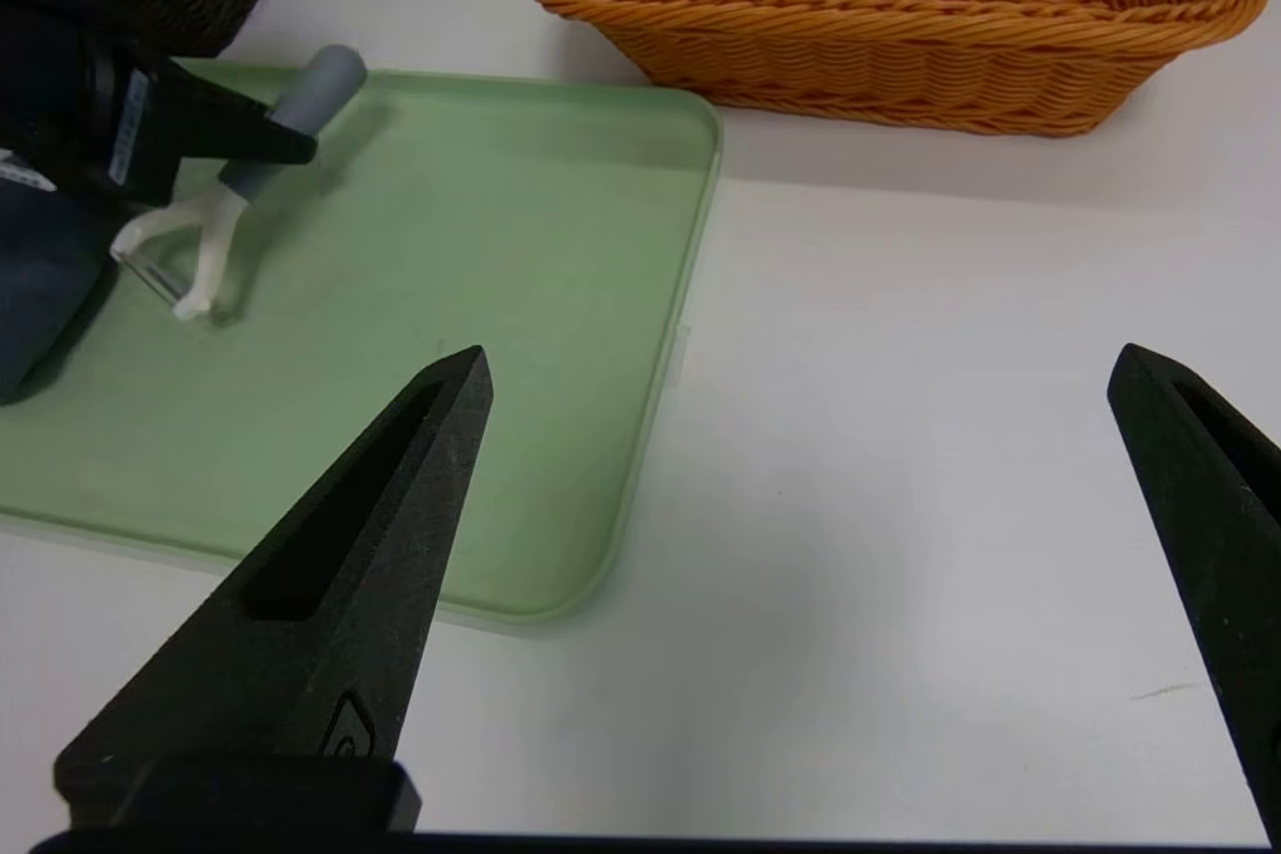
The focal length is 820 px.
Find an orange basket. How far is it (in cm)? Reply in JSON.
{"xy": [746, 27], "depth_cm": 32.6}
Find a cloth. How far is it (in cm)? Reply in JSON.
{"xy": [14, 261], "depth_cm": 36.3}
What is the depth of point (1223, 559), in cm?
8.6
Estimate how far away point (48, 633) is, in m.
0.327
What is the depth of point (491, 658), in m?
0.304
